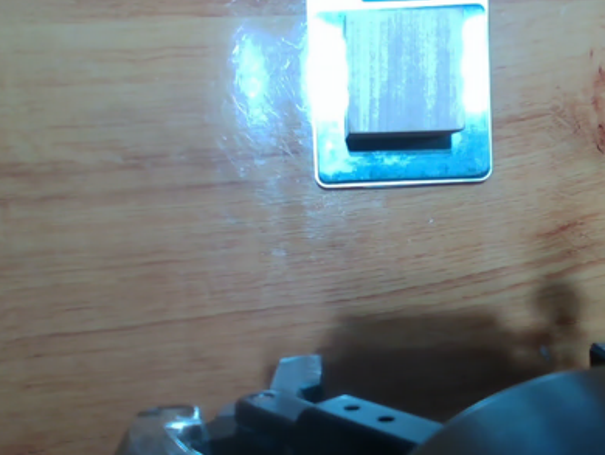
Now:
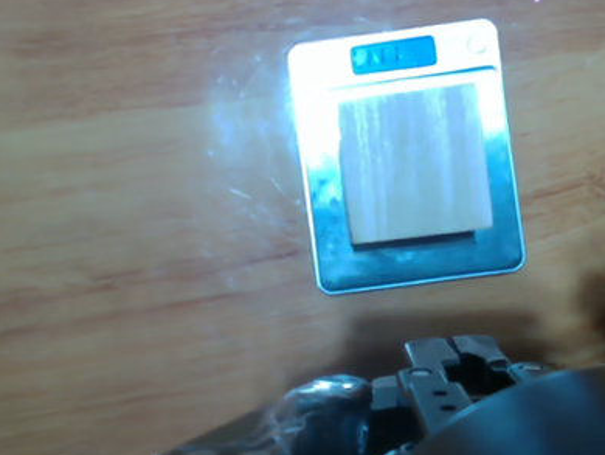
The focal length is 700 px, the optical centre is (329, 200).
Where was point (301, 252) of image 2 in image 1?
[303, 152]
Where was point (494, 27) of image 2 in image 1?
out of view
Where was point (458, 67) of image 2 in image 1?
[451, 2]
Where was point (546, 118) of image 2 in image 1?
[522, 55]
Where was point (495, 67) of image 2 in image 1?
[483, 6]
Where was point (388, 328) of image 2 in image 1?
[371, 223]
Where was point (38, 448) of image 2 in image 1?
[66, 297]
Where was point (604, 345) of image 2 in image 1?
[551, 252]
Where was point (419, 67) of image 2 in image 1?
[418, 0]
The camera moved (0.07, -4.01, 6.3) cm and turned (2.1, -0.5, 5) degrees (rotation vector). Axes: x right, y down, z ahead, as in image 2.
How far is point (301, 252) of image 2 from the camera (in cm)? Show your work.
Match in image 1: (303, 152)
Lens distortion: small
Corrected for the turn = (303, 152) rotated by (-2.1, 0.5, -5) degrees = (306, 180)
Parallax in y = 180 − 252 = -72 px
Pixels from centre = 180 − 200 = -20 px
Depth = (focal length × move down − pixels from centre × move ahead) ÷ parallax = (700 × (-4.01) − (-20) × 6.3) ÷ (-72) = (-2807 − (-126)) ÷ (-72) = -2681 ÷ (-72) = 37.2 cm
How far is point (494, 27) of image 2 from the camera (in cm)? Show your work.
Match in image 1: out of view, so can't triangulate
Depth ≈ 35.5 cm
